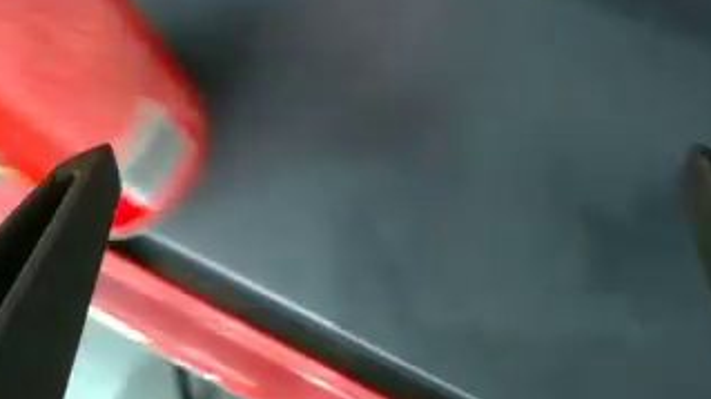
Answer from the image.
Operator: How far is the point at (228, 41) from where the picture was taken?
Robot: 10.0 inches
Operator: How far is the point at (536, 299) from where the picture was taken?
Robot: 8.5 inches
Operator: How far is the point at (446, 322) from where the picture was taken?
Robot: 8.5 inches
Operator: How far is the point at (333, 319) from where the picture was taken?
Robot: 8.6 inches
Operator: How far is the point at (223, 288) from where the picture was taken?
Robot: 8.8 inches
